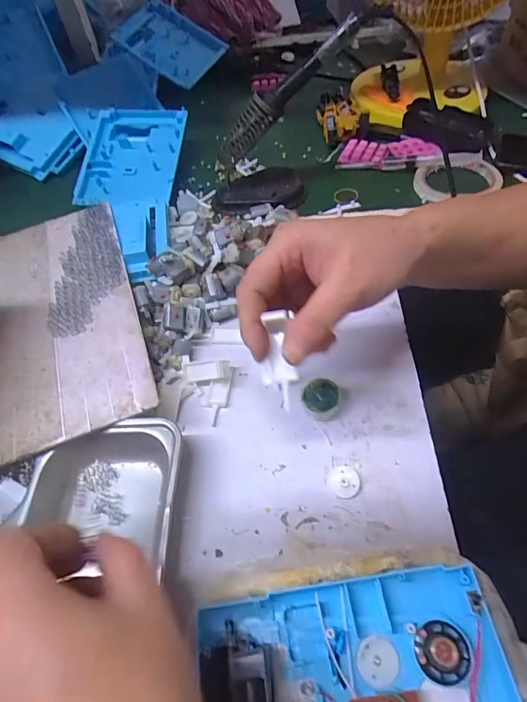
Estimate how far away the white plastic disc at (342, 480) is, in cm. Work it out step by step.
Opposite edges: (344, 465), (344, 499)
Actual size ≈ 2.7 cm
Size in pixels = 499 − 465 = 34 px
Focal length ≈ 410 px
Depth = focal length × actual size ÷ size in pixels = 410 × 2.7 ÷ 34 = 32.6 cm
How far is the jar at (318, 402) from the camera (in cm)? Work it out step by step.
Opposite edges: (321, 378), (321, 420)
Actual size ≈ 3.6 cm
Size in pixels = 420 − 378 = 42 px
Depth = focal length × actual size ÷ size in pixels = 410 × 3.6 ÷ 42 = 35.1 cm
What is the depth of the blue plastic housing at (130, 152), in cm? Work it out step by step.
Opposite edges: (72, 203), (186, 111)
Actual size ≈ 19.4 cm
Size in pixels = √((186 − 72)² + (203 − 111)²) = 146 px
Depth = focal length × actual size ÷ size in pixels = 410 × 19.4 ÷ 146 = 54.5 cm
